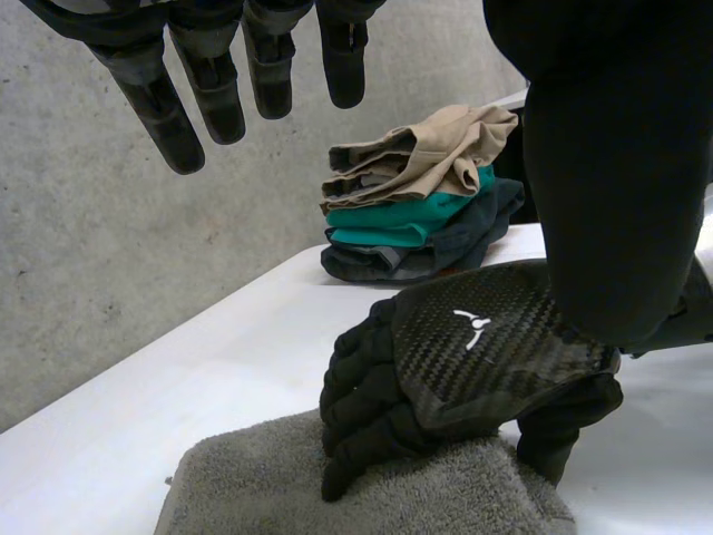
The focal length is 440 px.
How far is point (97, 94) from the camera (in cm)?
62.3
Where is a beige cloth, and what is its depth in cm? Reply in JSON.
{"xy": [435, 155], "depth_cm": 51.4}
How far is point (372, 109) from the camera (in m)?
1.20
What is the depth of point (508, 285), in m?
0.20
